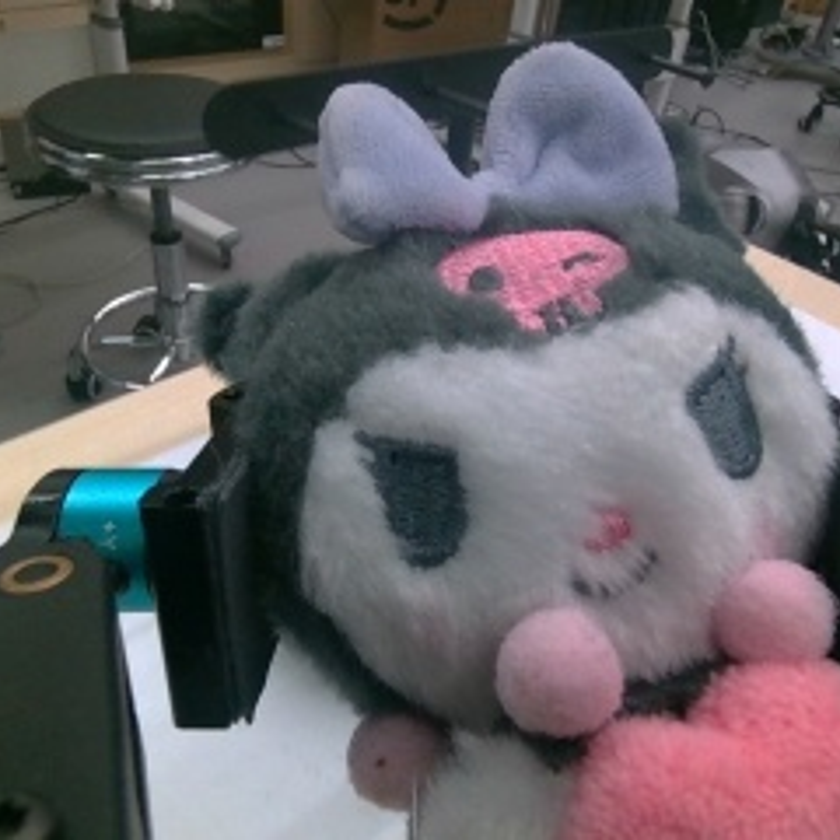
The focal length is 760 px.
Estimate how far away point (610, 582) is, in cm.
7.4
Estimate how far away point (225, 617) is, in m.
0.08
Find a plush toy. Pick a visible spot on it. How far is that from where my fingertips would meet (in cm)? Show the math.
Where the fingertips would meet: at (513, 470), depth ~ 11.4 cm
Plush toy: at (537, 432), depth ~ 7.3 cm
Ahead = object depth - fingertip depth = 7.3 - 11.4 = -4.1 cm
Right of the fingertips ~ -0.1 cm
Down from the fingertips ~ -0.6 cm
Straight-line distance = sqrt(ahead**2 + right**2 + down**2) = sqrt((-4.1)**2 + (-0.1)**2 + (-0.6)**2) = 4.1 cm
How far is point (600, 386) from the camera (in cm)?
7.4
